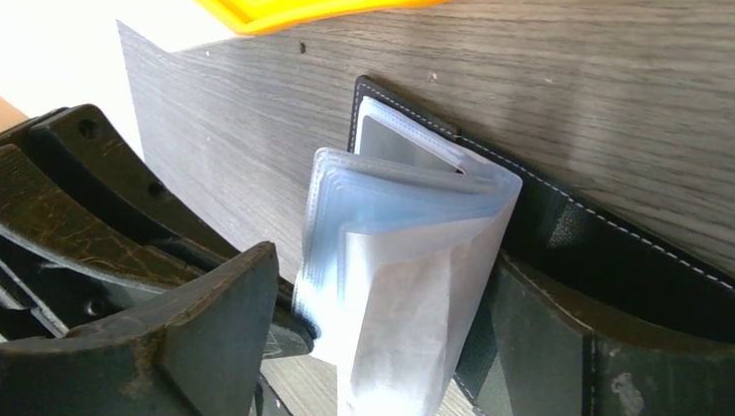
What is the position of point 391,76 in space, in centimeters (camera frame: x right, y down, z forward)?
(1.0, -5.2, 17.0)

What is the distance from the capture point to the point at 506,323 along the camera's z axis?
0.119m

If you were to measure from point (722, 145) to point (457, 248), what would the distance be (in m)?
0.064

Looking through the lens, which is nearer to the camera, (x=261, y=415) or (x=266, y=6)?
(x=266, y=6)

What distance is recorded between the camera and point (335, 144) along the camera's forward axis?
0.214 m

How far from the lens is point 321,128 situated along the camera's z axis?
0.724ft

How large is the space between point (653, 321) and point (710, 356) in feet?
0.263

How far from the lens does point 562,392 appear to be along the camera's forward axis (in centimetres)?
8.1

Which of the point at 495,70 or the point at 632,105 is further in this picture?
the point at 495,70

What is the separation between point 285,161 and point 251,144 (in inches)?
1.84

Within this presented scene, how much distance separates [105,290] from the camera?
162 mm

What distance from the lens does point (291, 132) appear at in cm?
24.7

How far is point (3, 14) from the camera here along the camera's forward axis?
509 millimetres

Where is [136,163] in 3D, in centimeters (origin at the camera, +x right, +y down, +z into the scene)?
(-9.0, -1.7, 17.3)

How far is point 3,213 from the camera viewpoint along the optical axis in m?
0.133

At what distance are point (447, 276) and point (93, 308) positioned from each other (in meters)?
0.132

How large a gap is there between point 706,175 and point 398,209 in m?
0.074

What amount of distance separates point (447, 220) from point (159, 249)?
11.3 cm

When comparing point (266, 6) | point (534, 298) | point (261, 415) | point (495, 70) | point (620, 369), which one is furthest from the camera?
point (261, 415)

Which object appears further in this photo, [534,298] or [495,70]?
[495,70]

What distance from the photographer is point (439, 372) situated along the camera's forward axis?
0.126 metres

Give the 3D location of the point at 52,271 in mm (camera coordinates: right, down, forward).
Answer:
(-106, 21, 152)

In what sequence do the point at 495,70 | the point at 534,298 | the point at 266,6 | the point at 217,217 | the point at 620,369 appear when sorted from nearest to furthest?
the point at 620,369, the point at 534,298, the point at 495,70, the point at 266,6, the point at 217,217
